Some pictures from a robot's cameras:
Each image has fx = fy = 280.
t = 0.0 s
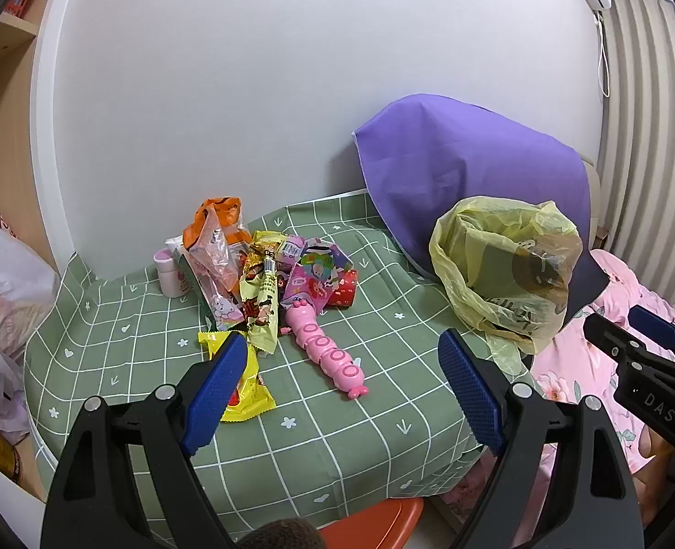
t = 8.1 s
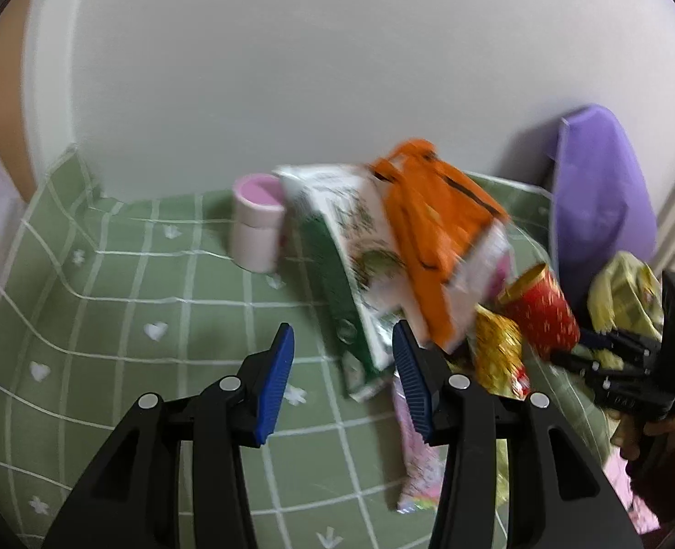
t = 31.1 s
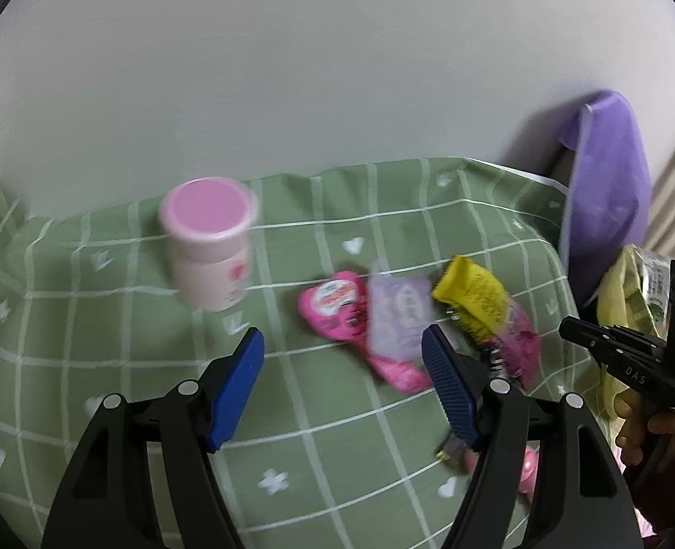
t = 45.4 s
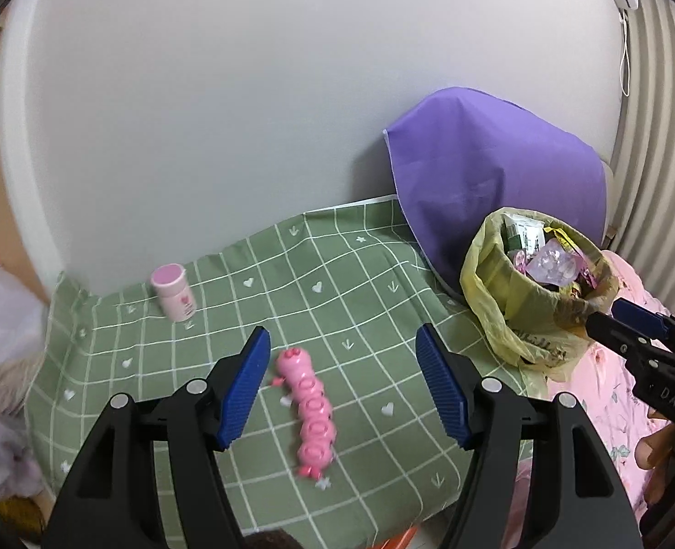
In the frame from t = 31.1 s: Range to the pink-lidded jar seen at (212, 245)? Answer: It's roughly 130 millimeters from the lens.
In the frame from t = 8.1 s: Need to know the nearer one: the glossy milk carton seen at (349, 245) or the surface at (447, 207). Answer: The surface at (447, 207) is in front.
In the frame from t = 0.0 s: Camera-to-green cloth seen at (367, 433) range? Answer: Close to 244 millimeters.
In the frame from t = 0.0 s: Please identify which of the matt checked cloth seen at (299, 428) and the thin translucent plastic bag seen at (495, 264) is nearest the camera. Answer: Pretty sure it's the matt checked cloth.
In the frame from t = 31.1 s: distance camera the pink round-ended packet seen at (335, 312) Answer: 180 millimeters from the camera.
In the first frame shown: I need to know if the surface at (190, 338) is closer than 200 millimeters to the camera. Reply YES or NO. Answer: NO
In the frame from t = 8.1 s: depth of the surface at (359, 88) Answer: Around 223 millimeters.
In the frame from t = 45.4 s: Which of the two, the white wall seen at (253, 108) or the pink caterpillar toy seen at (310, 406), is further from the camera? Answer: The white wall is farther.
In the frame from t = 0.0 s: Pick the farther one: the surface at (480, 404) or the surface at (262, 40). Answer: My answer is the surface at (262, 40).
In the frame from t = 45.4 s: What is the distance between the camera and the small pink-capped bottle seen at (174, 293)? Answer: The small pink-capped bottle seen at (174, 293) sits about 317 millimeters away.
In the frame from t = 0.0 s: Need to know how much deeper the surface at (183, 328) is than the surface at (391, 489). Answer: Estimated 120 millimeters.
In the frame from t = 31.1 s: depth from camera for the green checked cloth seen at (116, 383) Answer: Its depth is about 110 millimeters.
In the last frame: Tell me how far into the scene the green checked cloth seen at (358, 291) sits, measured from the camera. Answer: Approximately 383 millimeters.
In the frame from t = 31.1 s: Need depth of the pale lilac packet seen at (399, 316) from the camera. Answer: About 200 millimeters.
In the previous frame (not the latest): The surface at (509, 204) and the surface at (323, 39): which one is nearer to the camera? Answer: Going with the surface at (323, 39).
